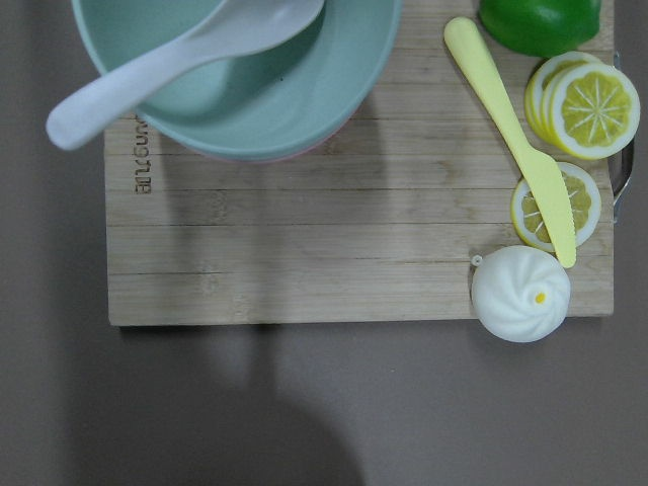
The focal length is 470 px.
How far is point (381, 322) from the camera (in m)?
0.319
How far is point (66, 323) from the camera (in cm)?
30.9
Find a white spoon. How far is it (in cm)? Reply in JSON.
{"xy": [241, 27], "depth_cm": 22.4}
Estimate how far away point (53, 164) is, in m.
0.305
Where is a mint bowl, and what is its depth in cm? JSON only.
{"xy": [273, 103], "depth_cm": 24.5}
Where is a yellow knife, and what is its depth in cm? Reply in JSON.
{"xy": [464, 41], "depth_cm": 29.4}
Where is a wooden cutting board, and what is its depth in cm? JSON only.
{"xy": [362, 228], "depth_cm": 30.3}
